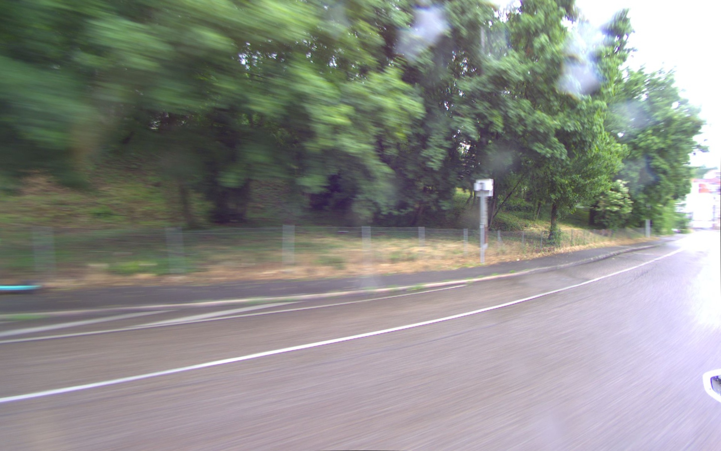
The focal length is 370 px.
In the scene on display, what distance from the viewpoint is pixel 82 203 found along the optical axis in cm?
1470

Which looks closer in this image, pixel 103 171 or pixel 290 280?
pixel 290 280

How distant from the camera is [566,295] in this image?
27.9ft

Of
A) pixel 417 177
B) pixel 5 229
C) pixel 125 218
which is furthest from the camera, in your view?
pixel 417 177

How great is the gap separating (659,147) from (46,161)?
3739 cm

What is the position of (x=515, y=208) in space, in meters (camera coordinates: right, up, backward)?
(11.92, 1.50, -29.08)

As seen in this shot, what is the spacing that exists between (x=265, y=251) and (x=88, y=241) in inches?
197

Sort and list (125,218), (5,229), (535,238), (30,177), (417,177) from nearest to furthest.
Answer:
(30,177) < (5,229) < (125,218) < (417,177) < (535,238)

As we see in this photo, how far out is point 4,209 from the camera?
1274cm

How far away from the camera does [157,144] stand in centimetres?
883

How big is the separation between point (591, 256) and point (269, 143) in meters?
17.7

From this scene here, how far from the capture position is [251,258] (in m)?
9.75

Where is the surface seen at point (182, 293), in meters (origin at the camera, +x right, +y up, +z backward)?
(-3.80, -1.32, -7.77)

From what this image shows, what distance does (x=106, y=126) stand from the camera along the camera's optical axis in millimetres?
8925

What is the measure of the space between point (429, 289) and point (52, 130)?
27.0 feet

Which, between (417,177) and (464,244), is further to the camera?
(417,177)

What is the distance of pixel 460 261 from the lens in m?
13.5

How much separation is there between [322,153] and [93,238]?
7.12 metres

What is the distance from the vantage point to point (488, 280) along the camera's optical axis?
1090 centimetres

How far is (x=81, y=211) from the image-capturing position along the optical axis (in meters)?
13.8

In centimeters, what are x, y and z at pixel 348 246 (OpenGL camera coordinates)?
(-48, -58, -1195)

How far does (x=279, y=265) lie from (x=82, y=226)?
7950 millimetres

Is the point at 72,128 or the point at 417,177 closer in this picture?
the point at 72,128
